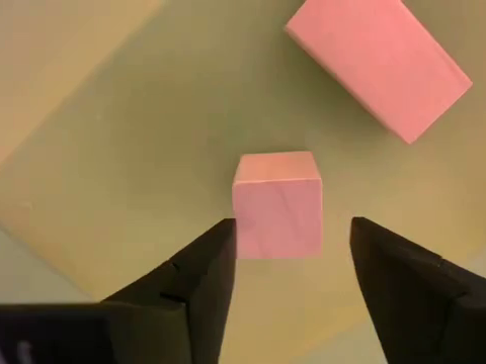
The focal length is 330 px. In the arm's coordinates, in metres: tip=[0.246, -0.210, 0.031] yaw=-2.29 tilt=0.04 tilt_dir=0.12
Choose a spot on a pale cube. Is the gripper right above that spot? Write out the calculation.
Pale cube: pixel (277, 202)
Spot straight below the gripper: (301, 235)
Offset right in the picture ≈ -0.008 m
Offset up in the picture ≈ 0.013 m
Picture right, in the arm's axes = (cos(yaw), sin(yaw)) = (cos(-2.29), sin(-2.29)) = (-0.659, -0.752)
Picture up, in the arm's axes = (-sin(yaw), cos(yaw)) = (0.752, -0.659)
Move = offset right × picture right + offset up × picture up = -0.008 × (-0.659, -0.752) + 0.013 × (0.752, -0.659) = (0.015, -0.003) m
Goal = tip + move = (0.246, -0.210) + (0.015, -0.003) = (0.261, -0.213) m
Length of the move = √(0.015² + (-0.003)²) = 0.015 m
Lined up (within 0.02 m)? 0.015 < 0.02, so yes
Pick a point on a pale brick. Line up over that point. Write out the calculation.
Pale brick: pixel (379, 66)
Spot straight below the gripper: (301, 235)
Offset right in the picture ≈ 0.025 m
Offset up in the picture ≈ 0.053 m
Picture right, in the arm's axes = (cos(yaw), sin(yaw)) = (cos(-2.29), sin(-2.29)) = (-0.659, -0.752)
Picture up, in the arm's axes = (-sin(yaw), cos(yaw)) = (0.752, -0.659)
Move = offset right × picture right + offset up × picture up = 0.025 × (-0.659, -0.752) + 0.053 × (0.752, -0.659) = (0.023, -0.054) m
Goal = tip + move = (0.246, -0.210) + (0.023, -0.054) = (0.269, -0.264) m
Length of the move = √(0.023² + (-0.054)²) = 0.059 m
Lined up before the move (within 0.02 m)? 0.059 ≥ 0.02, so no
